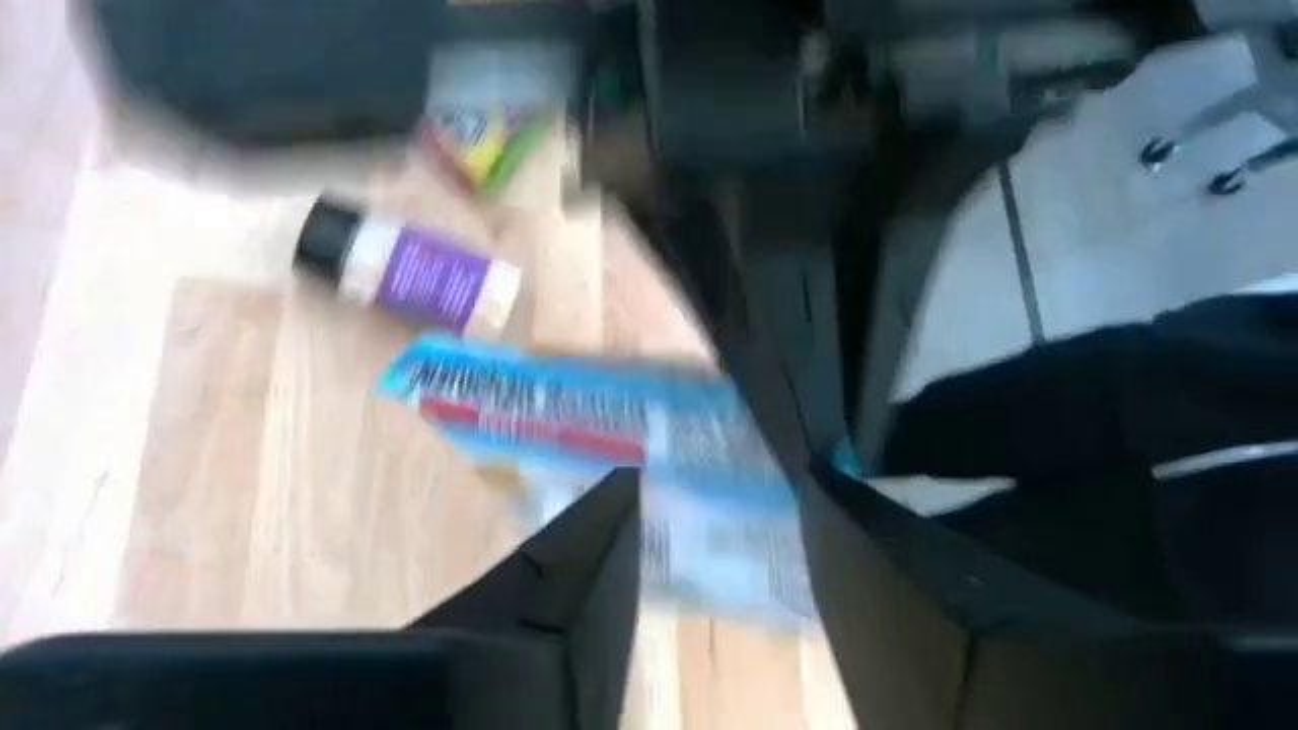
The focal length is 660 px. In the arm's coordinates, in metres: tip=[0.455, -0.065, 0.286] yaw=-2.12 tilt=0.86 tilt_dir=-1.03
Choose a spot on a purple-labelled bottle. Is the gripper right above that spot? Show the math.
Purple-labelled bottle: pixel (398, 266)
Going straight down, the gripper lands at: (419, 588)
Offset right in the picture ~ -0.039 m
Offset up in the picture ~ 0.156 m
Picture right, in the arm's axes = (cos(yaw), sin(yaw)) = (cos(-2.12), sin(-2.12)) = (-0.522, -0.853)
Picture up, in the arm's axes = (-sin(yaw), cos(yaw)) = (0.853, -0.522)
Move = offset right * picture right + offset up * picture up = -0.039 * (-0.522, -0.853) + 0.156 * (0.853, -0.522) = (0.153, -0.048) m
Target = tip + move = (0.455, -0.065) + (0.153, -0.048) = (0.608, -0.113) m
Distance to move = sqrt(0.153**2 + (-0.048)**2) = 0.160 m
Lined up (within 0.02 m)? 0.160 >= 0.02, so no
